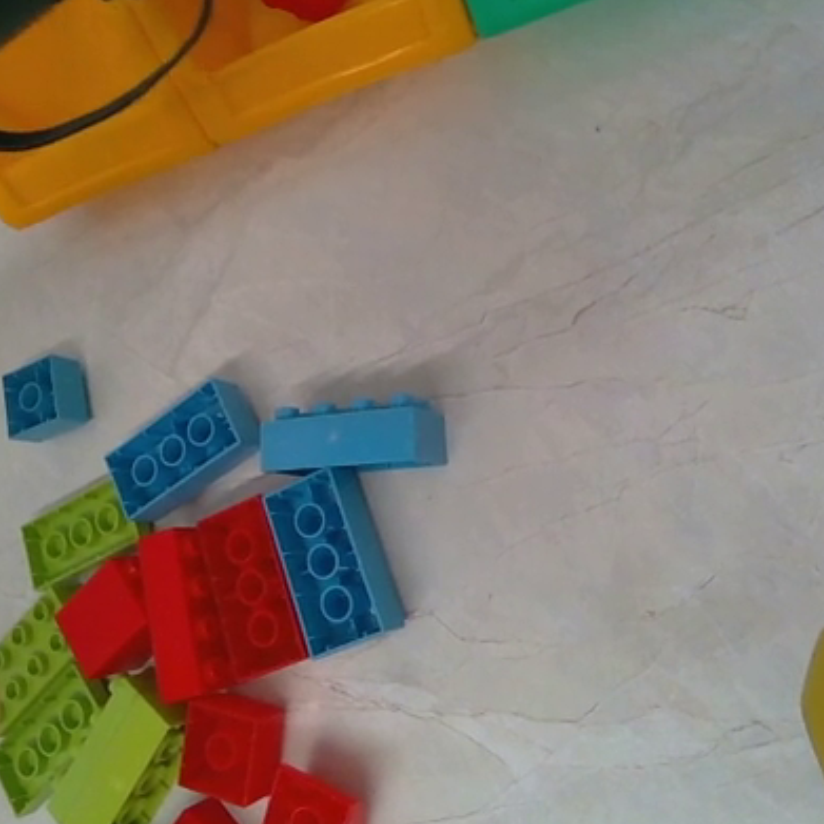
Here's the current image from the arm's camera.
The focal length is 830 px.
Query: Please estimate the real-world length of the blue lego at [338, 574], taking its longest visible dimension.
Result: The longest side of the blue lego at [338, 574] is approximately 0.061 meters.
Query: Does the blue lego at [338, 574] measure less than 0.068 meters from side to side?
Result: Yes
